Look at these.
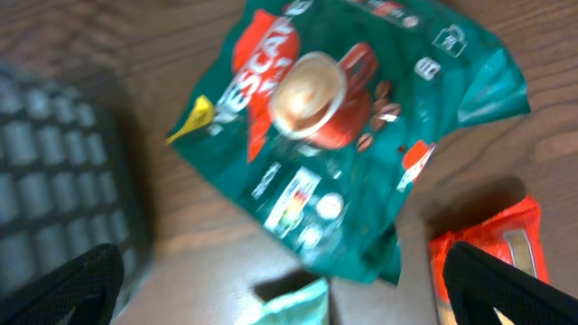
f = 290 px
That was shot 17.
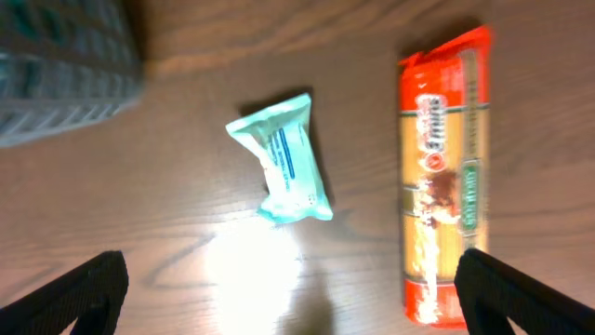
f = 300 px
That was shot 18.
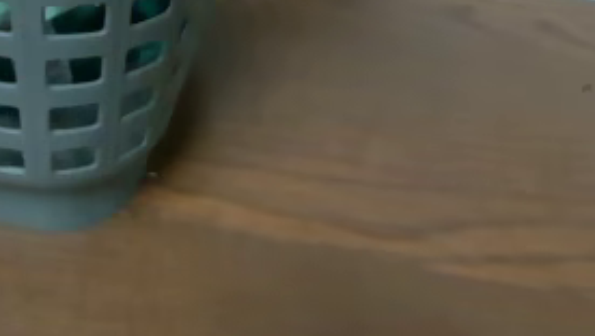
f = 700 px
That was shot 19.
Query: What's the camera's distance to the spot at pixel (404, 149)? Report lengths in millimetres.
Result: 402 mm
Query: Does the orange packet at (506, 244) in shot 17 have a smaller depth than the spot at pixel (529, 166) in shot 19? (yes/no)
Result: yes
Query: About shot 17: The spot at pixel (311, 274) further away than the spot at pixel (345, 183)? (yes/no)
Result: yes
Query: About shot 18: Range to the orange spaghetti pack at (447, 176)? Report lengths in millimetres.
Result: 296 mm
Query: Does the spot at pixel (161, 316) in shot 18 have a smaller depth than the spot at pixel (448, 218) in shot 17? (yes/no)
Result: no
